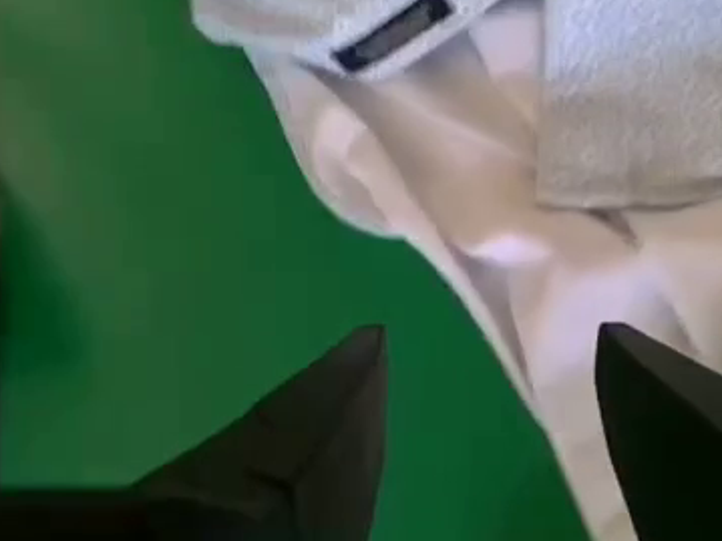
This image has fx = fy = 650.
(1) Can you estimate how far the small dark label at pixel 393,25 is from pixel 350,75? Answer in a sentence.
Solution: The estimated distance from the small dark label at pixel 393,25 to pixel 350,75 is 1.1 inches.
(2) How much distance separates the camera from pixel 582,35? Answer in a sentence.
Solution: The picture puts pixel 582,35 at a depth of 9.3 inches.
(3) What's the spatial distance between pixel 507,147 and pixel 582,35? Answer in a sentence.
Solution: A straight line from pixel 507,147 to pixel 582,35 would be 2.0 inches long.
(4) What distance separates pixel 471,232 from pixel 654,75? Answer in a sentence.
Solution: Taking depth into account, pixel 471,232 and pixel 654,75 are 3.6 inches apart.
